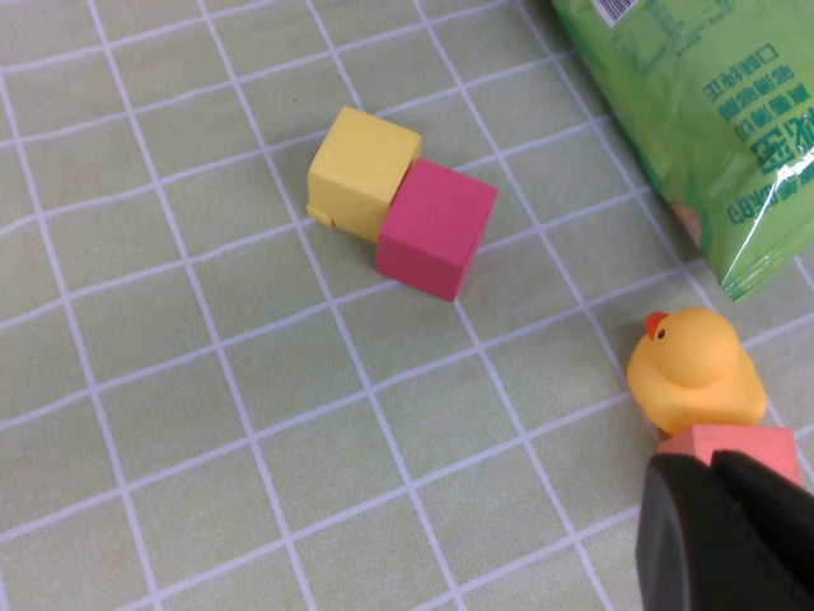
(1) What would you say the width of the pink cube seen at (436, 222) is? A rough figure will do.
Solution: 0.04 m
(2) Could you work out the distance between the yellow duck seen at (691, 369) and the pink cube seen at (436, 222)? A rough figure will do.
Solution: 0.11 m
